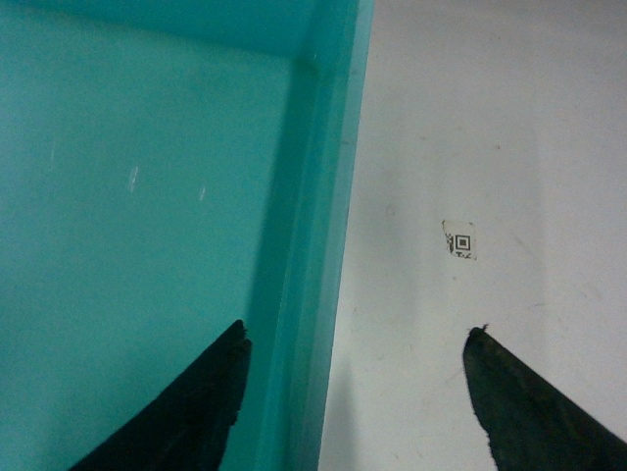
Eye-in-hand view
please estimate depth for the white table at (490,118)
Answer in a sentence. It's roughly 0.217 meters from the lens.
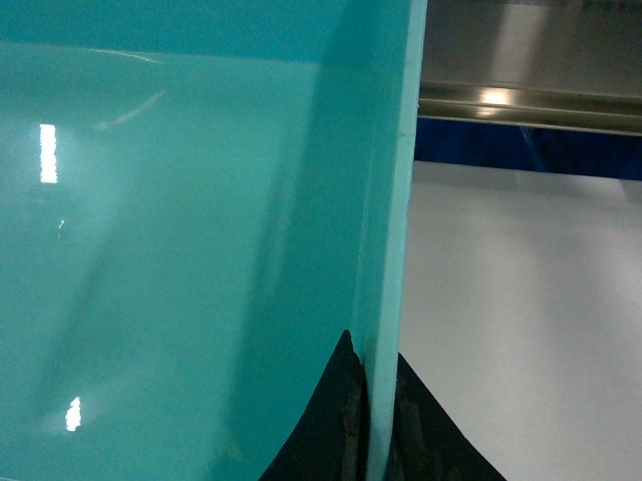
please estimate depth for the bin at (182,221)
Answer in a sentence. It's roughly 0.193 meters from the lens.
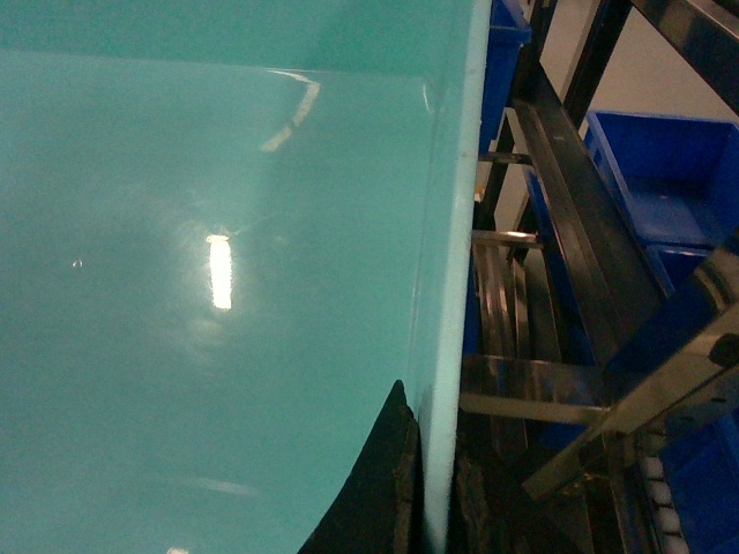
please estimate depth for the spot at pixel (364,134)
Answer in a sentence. It's roughly 0.198 meters from the lens.
